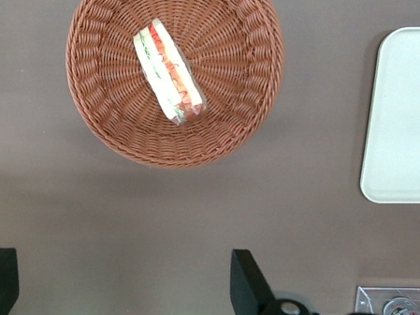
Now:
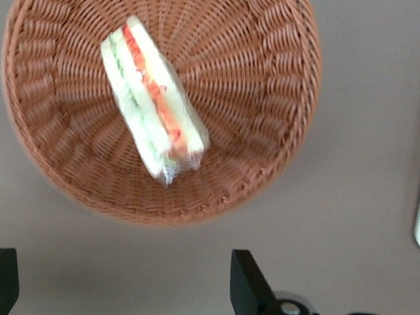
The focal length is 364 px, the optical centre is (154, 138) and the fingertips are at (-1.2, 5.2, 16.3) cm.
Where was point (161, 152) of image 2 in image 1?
[174, 105]
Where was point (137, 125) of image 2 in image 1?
[159, 88]
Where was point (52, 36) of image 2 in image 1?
[99, 31]
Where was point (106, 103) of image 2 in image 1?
[134, 80]
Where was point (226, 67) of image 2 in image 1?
[220, 56]
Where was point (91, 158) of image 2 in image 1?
[121, 121]
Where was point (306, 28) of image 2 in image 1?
[273, 29]
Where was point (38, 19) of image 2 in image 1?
[92, 19]
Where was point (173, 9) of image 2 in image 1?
[184, 15]
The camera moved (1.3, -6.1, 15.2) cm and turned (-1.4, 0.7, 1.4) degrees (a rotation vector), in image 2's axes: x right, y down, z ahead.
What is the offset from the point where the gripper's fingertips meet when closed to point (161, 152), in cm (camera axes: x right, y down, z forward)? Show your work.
Match in image 1: (174, 105)
Lens distortion: small
Without the rotation = (174, 105) rotated by (1.4, -0.7, -1.4) degrees = (169, 96)
Disparity in y = 96 − 152 = -56 px
Pixels from centre = 96 − 138 = -42 px
Depth = (focal length × move down − pixels from centre × move ahead) ÷ disparity = (364 × (-6.1) − (-42) × 15.2) ÷ (-56) = (-2220.4 − (-638.4)) ÷ (-56) = -1582 ÷ (-56) = 28.2 cm
Right of the camera = (x − centre x) × depth ÷ focal length = (161 − 154) × 28.2 ÷ 364 = 0.5 cm
Down from the camera = (y − centre y) × depth ÷ focal length = (152 − 138) × 28.2 ÷ 364 = 1.1 cm
From the fingertips = (right, down, depth) − fingertips = (0.5, 1.1, 28.2) − (-1.2, 5.2, 16.3) = (1.7, -4.1, 11.9) cm
Between the fingers? no
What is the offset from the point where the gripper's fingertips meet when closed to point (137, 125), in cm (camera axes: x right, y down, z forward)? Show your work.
Match in image 1: (159, 88)
Lens distortion: small
Without the rotation = (159, 88) rotated by (1.4, -0.7, -1.4) degrees = (153, 79)
Disparity in y = 79 − 125 = -46 px
Pixels from centre = 79 − 138 = -59 px
Depth = (focal length × move down − pixels from centre × move ahead) ÷ disparity = (364 × (-6.1) − (-59) × 15.2) ÷ (-46) = (-2220.4 − (-896.8)) ÷ (-46) = -1323.6 ÷ (-46) = 28.8 cm
Right of the camera = (x − centre x) × depth ÷ focal length = (137 − 154) × 28.8 ÷ 364 = -1.3 cm
Down from the camera = (y − centre y) × depth ÷ focal length = (125 − 138) × 28.8 ÷ 364 = -1.0 cm
From the fingertips = (right, down, depth) − fingertips = (-1.3, -1.0, 28.8) − (-1.2, 5.2, 16.3) = (-0.1, -6.2, 12.5) cm
Between the fingers? no
